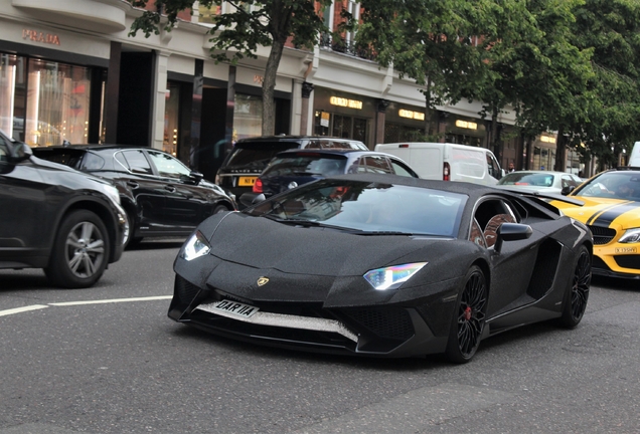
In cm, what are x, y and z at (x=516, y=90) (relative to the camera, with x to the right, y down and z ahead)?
(752, -483, 3647)

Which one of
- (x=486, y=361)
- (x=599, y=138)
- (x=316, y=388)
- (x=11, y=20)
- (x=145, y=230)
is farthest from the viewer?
(x=599, y=138)

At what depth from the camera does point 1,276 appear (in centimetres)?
969

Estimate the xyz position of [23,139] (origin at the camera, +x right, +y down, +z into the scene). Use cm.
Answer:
(-712, -187, 2291)

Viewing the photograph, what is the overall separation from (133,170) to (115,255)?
173 inches

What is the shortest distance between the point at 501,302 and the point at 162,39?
2108cm

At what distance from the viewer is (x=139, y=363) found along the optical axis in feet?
18.5

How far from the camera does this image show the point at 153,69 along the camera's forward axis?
26.6m

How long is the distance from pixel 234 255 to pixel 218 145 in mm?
23834

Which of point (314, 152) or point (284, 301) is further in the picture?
point (314, 152)

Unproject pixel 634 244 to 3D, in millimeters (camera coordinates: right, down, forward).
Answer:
(3931, 346, 11922)

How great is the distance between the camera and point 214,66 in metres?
29.0

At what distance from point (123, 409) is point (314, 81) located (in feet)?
96.0

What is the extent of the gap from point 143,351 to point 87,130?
65.3ft

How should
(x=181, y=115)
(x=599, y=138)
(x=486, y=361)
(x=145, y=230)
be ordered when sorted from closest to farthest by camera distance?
(x=486, y=361), (x=145, y=230), (x=181, y=115), (x=599, y=138)

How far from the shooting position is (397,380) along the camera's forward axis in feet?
18.8

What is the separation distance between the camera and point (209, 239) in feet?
21.4

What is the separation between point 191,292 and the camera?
6.28 metres

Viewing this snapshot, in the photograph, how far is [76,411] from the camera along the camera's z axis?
4539 millimetres

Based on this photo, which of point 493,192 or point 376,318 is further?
point 493,192

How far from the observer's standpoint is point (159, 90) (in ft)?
87.8

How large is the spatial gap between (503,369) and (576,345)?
1523mm

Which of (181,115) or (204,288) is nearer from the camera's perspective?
(204,288)
